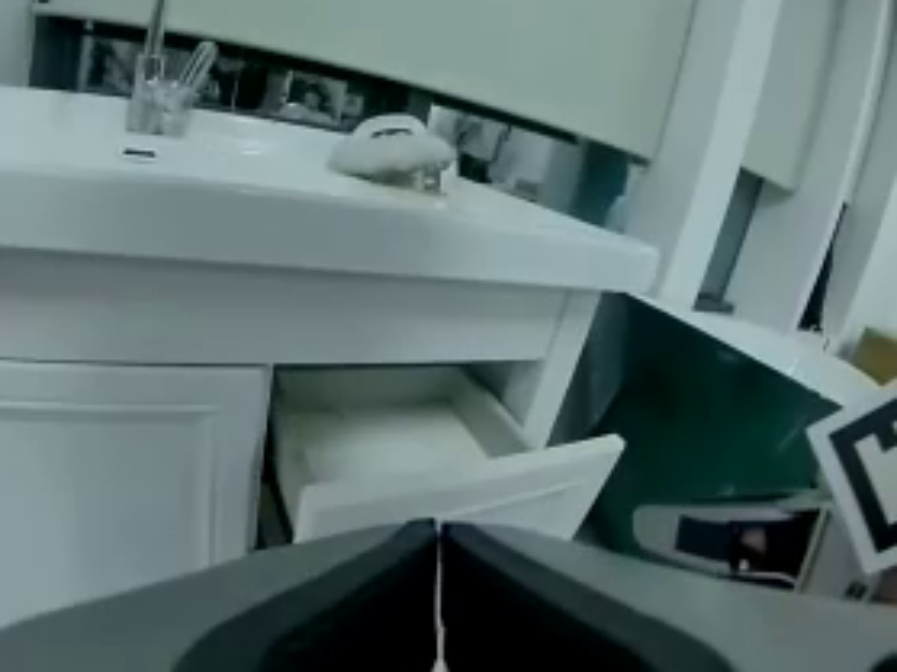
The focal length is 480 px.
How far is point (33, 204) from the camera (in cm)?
23.3
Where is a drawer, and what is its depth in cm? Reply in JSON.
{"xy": [364, 442], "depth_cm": 50.3}
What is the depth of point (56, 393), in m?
0.31
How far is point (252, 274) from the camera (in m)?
0.34
